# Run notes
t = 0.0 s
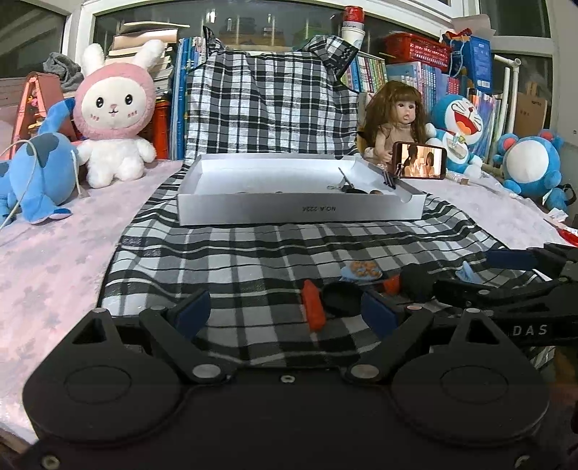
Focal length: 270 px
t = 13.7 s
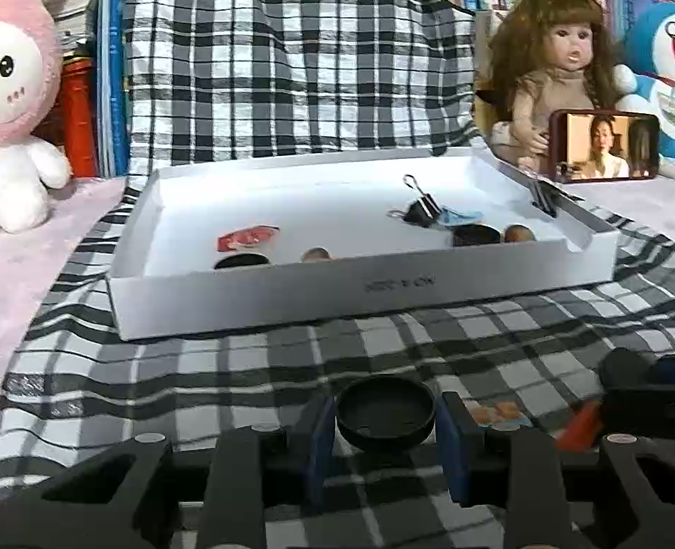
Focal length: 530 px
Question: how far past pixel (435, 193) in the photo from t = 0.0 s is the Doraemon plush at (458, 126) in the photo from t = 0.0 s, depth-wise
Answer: 13.4 cm.

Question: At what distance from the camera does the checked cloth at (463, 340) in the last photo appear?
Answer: 25.9 cm.

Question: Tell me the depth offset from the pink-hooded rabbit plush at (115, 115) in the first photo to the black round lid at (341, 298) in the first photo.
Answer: -19.1 cm.

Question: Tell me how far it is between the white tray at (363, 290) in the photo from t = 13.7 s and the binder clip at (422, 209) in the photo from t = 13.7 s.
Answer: 13.7 cm.

